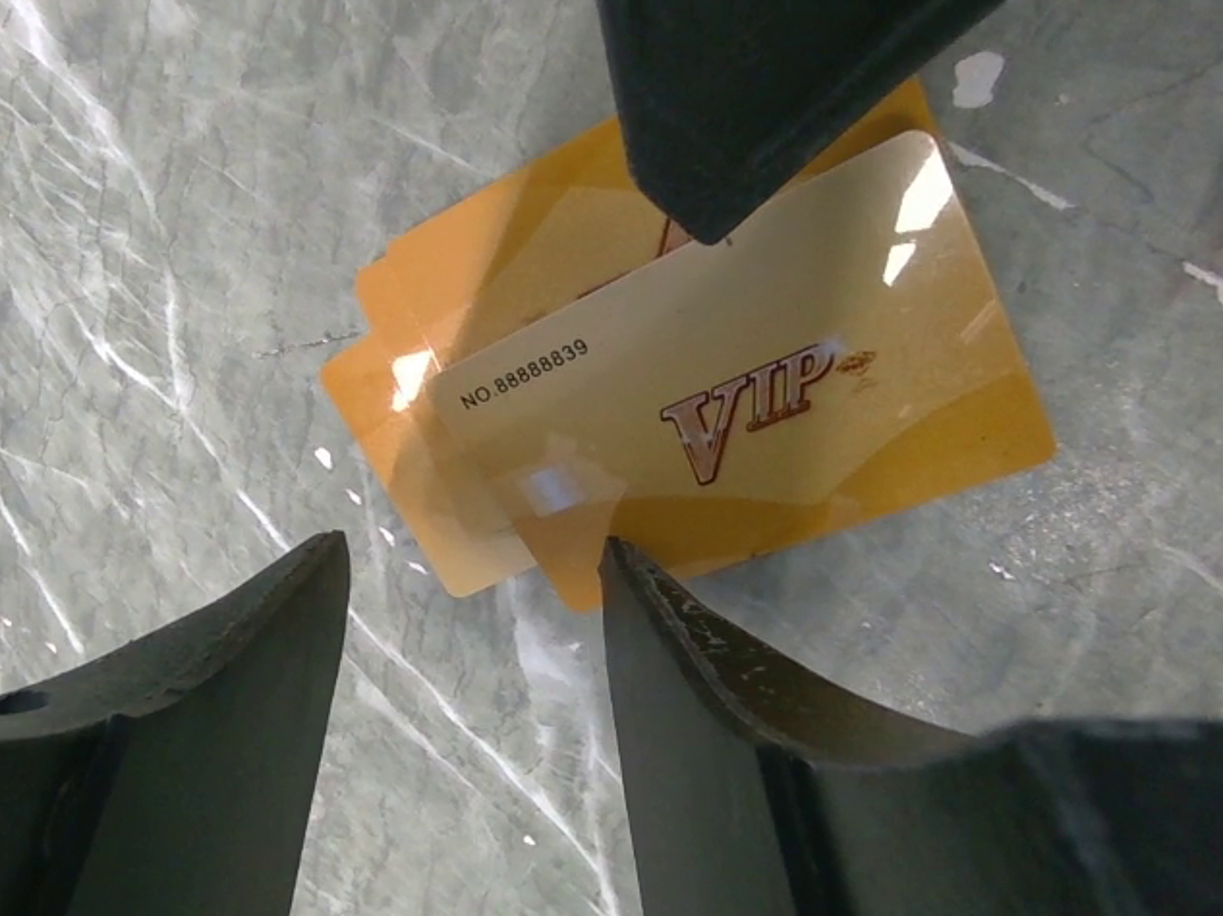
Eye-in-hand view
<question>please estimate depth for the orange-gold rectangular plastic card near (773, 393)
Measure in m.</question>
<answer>0.13 m</answer>
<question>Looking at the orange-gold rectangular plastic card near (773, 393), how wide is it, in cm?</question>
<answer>5 cm</answer>
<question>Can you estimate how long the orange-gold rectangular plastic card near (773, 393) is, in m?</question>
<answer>0.09 m</answer>
